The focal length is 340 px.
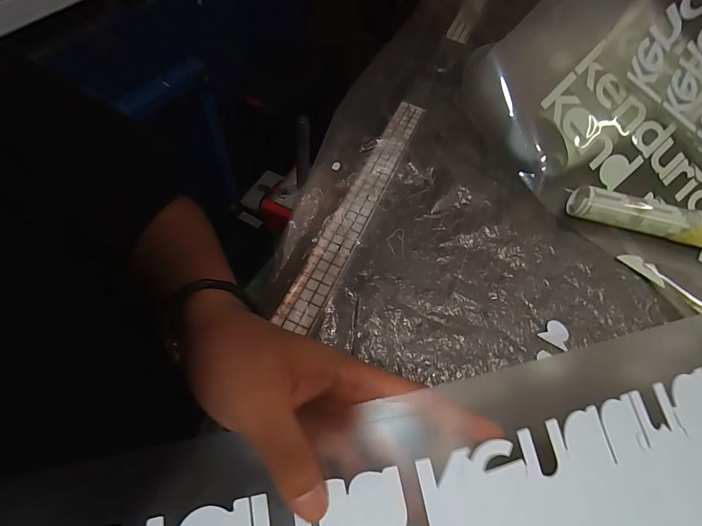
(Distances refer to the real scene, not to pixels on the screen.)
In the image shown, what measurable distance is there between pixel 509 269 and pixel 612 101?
0.200 metres

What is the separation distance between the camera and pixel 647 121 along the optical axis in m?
0.330

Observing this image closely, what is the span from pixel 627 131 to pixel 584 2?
13.5 cm

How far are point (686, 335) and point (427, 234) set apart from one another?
19.4 centimetres

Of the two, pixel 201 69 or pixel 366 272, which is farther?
pixel 201 69

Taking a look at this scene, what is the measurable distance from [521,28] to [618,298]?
0.866 ft

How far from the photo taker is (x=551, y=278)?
0.298 m

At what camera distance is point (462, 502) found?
0.163 meters

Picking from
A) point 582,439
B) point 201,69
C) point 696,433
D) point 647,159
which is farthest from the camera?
point 201,69

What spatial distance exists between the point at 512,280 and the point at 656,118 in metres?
0.223

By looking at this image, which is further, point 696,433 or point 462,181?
point 462,181

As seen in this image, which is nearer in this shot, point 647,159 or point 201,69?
point 647,159

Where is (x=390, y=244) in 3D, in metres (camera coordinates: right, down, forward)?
(0.036, -0.016, 0.301)

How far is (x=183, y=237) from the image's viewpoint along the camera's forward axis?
32.1 cm

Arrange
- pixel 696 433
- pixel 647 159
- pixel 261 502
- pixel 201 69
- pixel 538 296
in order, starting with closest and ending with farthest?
pixel 261 502, pixel 696 433, pixel 538 296, pixel 647 159, pixel 201 69

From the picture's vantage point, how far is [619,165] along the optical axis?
13.07 inches

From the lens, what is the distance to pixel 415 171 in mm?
343

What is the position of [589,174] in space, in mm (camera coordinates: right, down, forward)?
(235, -87, 331)

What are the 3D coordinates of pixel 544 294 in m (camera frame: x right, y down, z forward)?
(0.165, 0.027, 0.288)

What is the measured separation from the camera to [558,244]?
31.7cm

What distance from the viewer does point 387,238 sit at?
0.993 ft

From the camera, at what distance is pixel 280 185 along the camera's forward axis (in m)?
0.342

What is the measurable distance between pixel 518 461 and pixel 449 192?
9.42 inches
